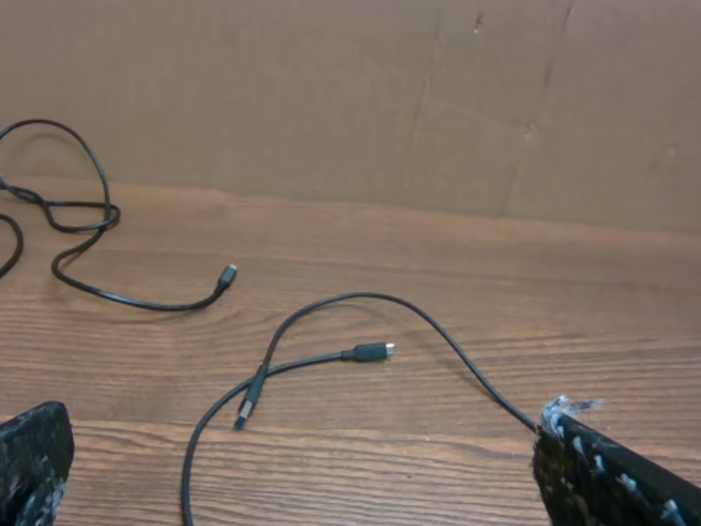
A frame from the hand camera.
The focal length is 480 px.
The 3D distance between point column 32, row 430 and the brown cardboard wall at column 355, row 103 comes to 54.2 cm.
From the viewpoint of this photo, the brown cardboard wall at column 355, row 103 is 57.0 cm away.
The camera's distance to point column 454, row 307 comes out to 44.8 cm.
Point column 697, row 62 lies at roughly 59.3 cm from the camera.
Of the pair point column 285, row 155 and point column 32, row 430, the one farther out is point column 285, row 155.
Given point column 152, row 149 and point column 619, row 422, the farther one from the lens is point column 152, row 149.
Taking depth into account, point column 152, row 149 and point column 285, row 155 are 16.5 cm apart.
